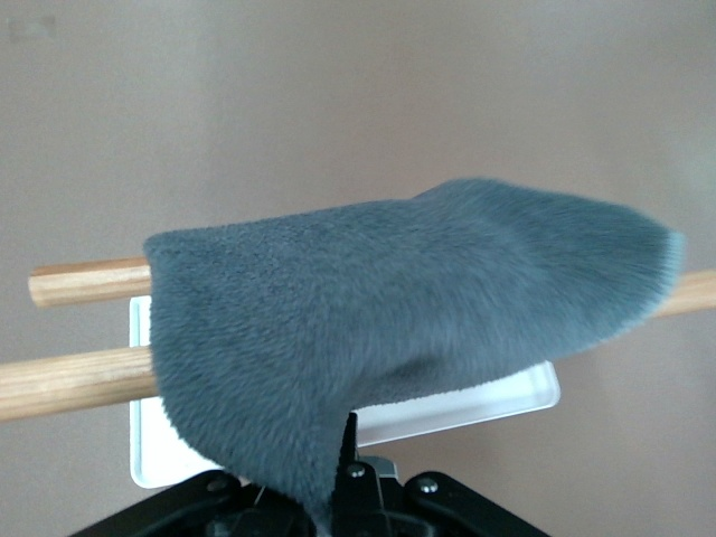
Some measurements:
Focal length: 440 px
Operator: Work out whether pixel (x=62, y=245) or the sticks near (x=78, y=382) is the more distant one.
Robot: pixel (x=62, y=245)
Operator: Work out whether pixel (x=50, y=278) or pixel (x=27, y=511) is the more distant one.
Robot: pixel (x=27, y=511)
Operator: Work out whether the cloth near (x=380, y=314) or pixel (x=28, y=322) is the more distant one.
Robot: pixel (x=28, y=322)
